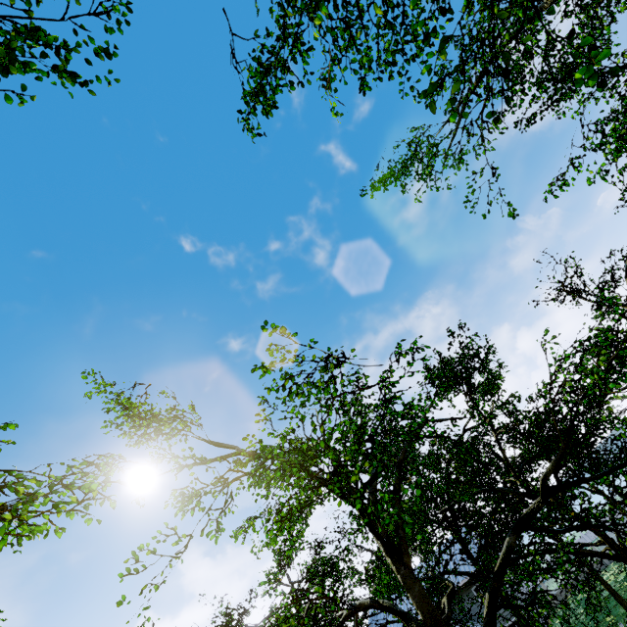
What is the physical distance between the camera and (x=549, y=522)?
987 centimetres

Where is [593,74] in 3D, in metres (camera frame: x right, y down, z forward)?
(2.37, -2.02, 2.65)

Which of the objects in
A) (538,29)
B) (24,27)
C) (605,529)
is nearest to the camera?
(605,529)

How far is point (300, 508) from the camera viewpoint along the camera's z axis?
37.5ft

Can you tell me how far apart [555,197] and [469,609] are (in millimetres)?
19272

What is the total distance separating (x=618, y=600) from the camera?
20469mm

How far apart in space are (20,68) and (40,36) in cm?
105

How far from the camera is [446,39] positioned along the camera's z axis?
9.50 ft

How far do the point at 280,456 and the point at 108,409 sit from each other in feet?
19.4

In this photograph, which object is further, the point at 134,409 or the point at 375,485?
the point at 375,485

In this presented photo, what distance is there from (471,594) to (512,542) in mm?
32453

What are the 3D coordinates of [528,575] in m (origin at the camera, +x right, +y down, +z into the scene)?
(5.51, 6.72, 8.04)

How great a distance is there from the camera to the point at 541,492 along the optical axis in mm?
6340

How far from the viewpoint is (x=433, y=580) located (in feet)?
37.8

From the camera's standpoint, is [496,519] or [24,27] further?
[496,519]

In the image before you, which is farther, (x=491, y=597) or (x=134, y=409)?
(x=134, y=409)

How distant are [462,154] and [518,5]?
7.23m

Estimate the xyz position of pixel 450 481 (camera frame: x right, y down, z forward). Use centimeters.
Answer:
(538, 661, 1234)

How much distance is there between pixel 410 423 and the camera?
7508 mm

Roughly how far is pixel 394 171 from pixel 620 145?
1604 centimetres

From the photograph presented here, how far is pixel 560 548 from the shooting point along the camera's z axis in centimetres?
816

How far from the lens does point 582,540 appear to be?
51.9 metres

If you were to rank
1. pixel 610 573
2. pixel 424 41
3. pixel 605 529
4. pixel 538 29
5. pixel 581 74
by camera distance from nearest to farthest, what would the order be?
pixel 581 74 < pixel 424 41 < pixel 605 529 < pixel 538 29 < pixel 610 573
